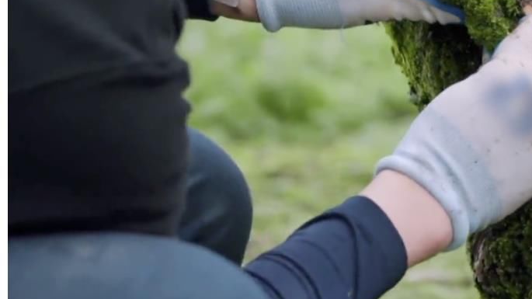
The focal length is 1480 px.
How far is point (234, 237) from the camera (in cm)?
134.8
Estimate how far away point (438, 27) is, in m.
1.313
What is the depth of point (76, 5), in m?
1.020
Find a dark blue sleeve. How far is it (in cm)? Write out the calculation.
Pixel: (334, 265)
Endpoints: (270, 294), (398, 233)
Size in the image = sqrt((398 - 270)^2 + (294 - 233)^2) = 142 px
True size ≈ 10.8 cm
Distance = focal length * true size / size in the image = 1480 * 10.8 / 142 = 112.6 cm
